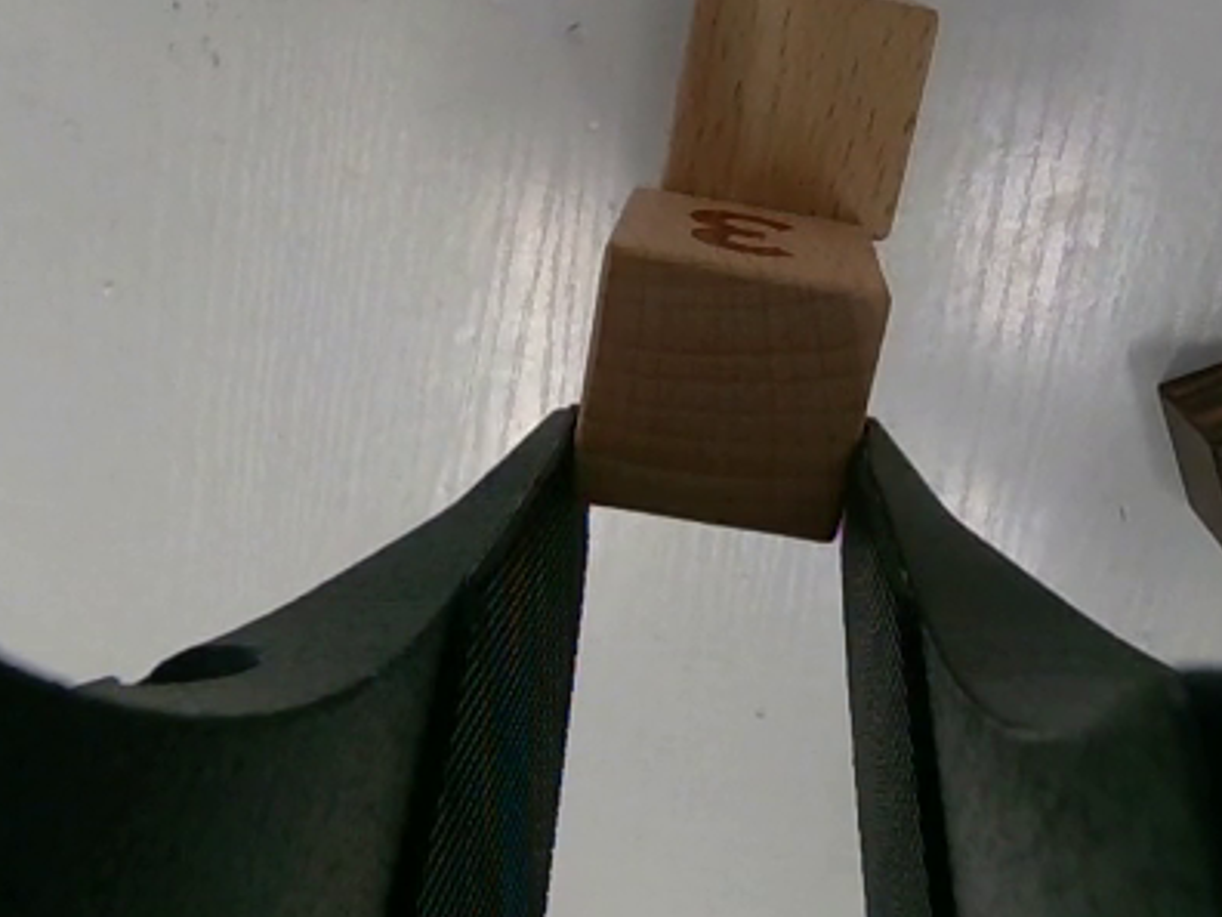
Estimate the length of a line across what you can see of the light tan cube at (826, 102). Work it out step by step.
Physical size: about 2.9 cm
Edge pixels: (684, 70), (913, 122)
Size in the image = sqrt((913 - 684)^2 + (122 - 70)^2) = 235 px
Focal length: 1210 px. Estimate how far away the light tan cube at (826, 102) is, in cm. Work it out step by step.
Distance from the camera = focal length * physical size / size in the image = 1210 * 2.9 / 235 = 14.9 cm
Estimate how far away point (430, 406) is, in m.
0.24
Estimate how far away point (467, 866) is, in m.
0.09
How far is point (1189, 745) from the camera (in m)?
0.03
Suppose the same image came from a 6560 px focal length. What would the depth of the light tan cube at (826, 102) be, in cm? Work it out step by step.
Distance from the camera = focal length * physical size / size in the image = 6560 * 2.9 / 235 = 81.0 cm
